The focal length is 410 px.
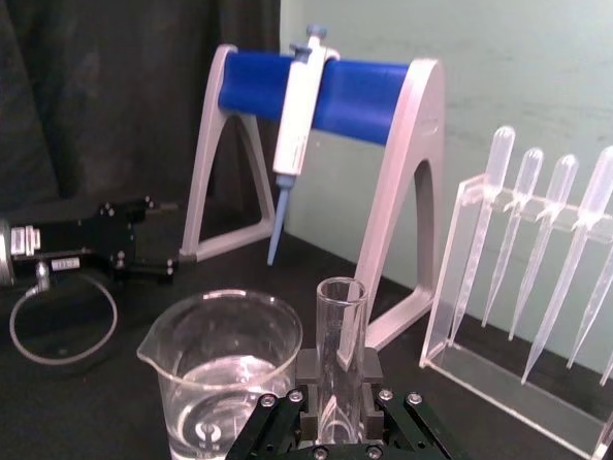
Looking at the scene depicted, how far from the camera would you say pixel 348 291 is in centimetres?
14.4

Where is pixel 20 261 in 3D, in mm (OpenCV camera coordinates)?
(-235, 26, 330)

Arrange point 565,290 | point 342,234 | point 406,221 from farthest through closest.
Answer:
point 342,234 > point 406,221 > point 565,290

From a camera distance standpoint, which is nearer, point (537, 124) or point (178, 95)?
point (537, 124)

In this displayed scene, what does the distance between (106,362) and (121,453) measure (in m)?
0.11

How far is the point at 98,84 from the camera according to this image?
71.6cm

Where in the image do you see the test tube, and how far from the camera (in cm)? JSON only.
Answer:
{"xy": [337, 347], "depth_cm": 14.0}

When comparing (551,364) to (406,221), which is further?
(406,221)

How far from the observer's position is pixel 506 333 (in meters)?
0.45

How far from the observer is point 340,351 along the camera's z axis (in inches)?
5.54

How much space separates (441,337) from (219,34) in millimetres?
709

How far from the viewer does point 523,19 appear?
1.961ft

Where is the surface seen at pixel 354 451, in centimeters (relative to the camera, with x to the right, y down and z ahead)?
(1.2, 5.6, 10.1)

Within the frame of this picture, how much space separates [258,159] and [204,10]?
0.40 m

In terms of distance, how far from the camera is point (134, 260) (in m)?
0.37

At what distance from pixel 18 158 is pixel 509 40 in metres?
0.81

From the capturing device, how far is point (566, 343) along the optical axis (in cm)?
70.1

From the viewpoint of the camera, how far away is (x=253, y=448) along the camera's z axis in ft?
0.38
